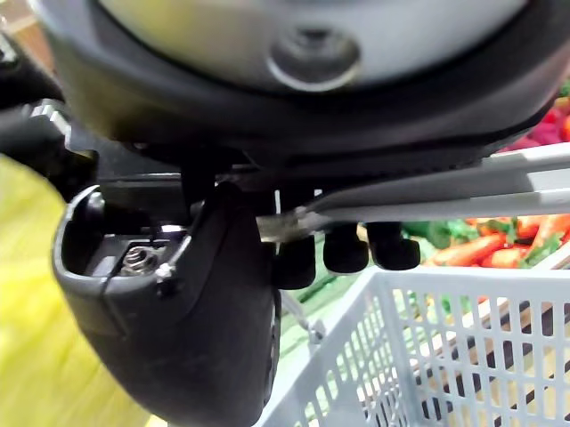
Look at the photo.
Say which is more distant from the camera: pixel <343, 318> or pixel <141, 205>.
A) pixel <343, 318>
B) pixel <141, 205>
A
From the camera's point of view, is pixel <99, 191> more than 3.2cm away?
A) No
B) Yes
B
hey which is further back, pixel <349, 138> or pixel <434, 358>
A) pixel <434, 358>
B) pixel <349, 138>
A
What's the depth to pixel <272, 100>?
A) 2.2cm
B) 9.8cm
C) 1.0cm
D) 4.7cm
D
